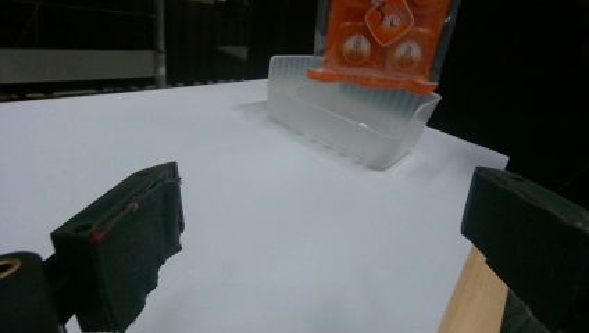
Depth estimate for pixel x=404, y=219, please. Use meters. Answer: 0.309
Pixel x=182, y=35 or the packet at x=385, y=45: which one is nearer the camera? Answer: packet at x=385, y=45
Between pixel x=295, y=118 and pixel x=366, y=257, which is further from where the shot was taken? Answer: pixel x=295, y=118
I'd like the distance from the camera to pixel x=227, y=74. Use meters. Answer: 2.371
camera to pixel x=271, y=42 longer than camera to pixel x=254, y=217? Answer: yes
